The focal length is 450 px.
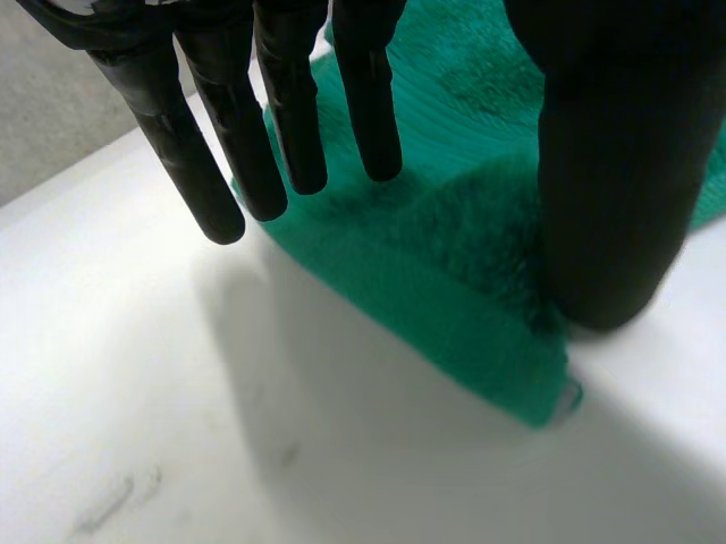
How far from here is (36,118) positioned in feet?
1.737

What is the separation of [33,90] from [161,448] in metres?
0.577

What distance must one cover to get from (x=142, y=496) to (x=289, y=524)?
46 mm

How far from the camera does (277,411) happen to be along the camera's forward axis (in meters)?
0.123

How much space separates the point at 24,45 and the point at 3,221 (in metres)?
0.209

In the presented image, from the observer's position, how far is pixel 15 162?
0.539 meters

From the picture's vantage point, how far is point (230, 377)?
5.34 inches

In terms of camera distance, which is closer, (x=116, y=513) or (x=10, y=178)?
(x=116, y=513)

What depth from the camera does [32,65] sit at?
1.665 feet

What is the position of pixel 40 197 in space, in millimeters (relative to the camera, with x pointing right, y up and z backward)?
(-352, 85, -479)

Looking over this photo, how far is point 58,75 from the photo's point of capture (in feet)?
1.712

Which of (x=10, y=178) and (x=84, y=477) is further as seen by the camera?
(x=10, y=178)

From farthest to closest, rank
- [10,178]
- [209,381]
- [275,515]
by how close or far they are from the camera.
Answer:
[10,178] > [209,381] > [275,515]

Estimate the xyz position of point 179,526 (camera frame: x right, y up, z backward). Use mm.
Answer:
(-45, -61, -108)

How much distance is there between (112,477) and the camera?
126 mm

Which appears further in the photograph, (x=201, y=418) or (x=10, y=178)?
(x=10, y=178)

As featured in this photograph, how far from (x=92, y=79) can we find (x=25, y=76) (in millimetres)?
66

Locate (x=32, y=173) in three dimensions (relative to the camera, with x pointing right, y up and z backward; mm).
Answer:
(-414, 127, -550)

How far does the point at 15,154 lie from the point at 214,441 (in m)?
0.595

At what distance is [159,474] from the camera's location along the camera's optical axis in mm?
120

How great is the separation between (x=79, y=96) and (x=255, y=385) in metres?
0.574

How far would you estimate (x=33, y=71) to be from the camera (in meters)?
0.511

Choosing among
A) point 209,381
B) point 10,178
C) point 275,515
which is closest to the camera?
point 275,515
